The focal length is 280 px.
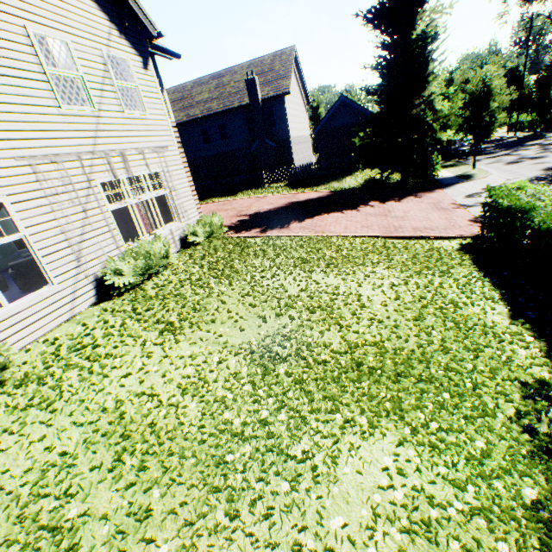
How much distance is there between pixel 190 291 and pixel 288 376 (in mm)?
3580

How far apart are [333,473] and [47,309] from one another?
659cm

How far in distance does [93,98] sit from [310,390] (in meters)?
8.91

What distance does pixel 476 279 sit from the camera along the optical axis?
22.8 ft

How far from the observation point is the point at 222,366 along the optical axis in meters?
4.87

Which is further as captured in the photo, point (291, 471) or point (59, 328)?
point (59, 328)

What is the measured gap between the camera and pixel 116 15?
26.8 ft

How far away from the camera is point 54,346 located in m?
5.55

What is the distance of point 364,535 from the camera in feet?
8.94

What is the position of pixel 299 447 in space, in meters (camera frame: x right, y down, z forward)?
(0.31, 2.21, 3.57)

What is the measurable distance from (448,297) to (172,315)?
20.8 ft

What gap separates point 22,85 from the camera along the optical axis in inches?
230

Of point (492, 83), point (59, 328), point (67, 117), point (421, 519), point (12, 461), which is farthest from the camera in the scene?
point (492, 83)

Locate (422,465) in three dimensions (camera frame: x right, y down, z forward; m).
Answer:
(1.72, 2.22, 3.24)

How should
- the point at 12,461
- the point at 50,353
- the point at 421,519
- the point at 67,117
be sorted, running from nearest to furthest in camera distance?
1. the point at 421,519
2. the point at 12,461
3. the point at 50,353
4. the point at 67,117

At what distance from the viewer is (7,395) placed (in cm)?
440

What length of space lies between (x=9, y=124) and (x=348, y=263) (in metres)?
8.55

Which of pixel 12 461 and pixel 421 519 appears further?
pixel 12 461

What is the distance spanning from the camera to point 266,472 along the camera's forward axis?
3316mm

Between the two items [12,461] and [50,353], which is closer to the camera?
[12,461]

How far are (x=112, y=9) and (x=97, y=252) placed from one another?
7.19 meters

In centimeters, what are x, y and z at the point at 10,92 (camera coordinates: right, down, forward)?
(-543, -375, 565)

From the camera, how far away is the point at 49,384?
4523 mm
